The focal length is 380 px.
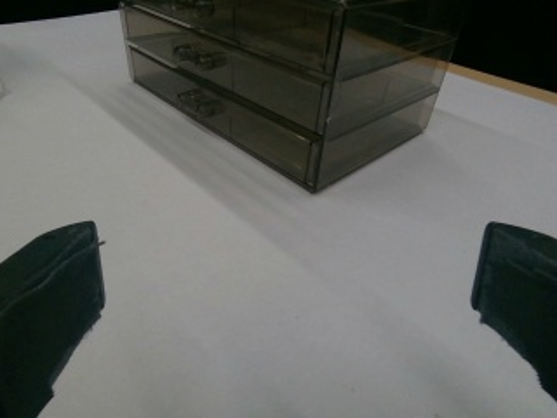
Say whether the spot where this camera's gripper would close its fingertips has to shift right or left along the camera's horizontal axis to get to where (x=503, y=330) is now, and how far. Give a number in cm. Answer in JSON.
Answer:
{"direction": "right", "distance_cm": 4.6}

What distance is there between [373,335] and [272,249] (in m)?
0.062

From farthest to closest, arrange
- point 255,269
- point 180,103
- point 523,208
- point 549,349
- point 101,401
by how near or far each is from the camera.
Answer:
point 180,103, point 523,208, point 255,269, point 101,401, point 549,349

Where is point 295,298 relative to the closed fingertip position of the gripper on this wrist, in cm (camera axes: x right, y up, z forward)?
(0.6, -3.3, 5.7)

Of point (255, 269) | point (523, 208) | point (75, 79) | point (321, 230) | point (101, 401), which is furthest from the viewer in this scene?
point (75, 79)

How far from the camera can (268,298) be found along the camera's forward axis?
0.553 feet

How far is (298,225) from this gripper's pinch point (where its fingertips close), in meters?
0.096

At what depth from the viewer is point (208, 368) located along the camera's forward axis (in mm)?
141

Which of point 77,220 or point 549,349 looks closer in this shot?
point 549,349

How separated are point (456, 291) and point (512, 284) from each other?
0.109m

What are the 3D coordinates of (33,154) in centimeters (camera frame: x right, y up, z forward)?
(-16.8, 3.8, 24.7)

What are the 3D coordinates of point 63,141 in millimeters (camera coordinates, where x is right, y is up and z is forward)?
(-155, 48, 262)

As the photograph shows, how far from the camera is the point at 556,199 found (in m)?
0.246

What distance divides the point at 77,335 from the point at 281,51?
0.177 metres

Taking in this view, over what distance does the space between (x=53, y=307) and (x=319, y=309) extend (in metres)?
0.119

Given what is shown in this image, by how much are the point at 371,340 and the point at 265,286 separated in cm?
5.0

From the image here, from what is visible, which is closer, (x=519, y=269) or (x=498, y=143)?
(x=519, y=269)

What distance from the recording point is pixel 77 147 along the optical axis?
257mm

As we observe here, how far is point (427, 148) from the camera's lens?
0.285m

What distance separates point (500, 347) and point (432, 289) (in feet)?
0.111

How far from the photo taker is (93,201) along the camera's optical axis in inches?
8.36

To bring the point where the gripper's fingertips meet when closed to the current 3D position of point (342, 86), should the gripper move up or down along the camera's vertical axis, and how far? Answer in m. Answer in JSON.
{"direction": "up", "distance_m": 0.069}

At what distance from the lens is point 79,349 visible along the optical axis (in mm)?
142

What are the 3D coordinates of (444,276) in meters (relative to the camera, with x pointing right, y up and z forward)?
(0.079, -0.032, 0.186)

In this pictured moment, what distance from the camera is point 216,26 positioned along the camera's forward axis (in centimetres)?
23.4

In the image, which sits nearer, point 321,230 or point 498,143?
point 321,230

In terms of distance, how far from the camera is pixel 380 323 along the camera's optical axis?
0.534 ft
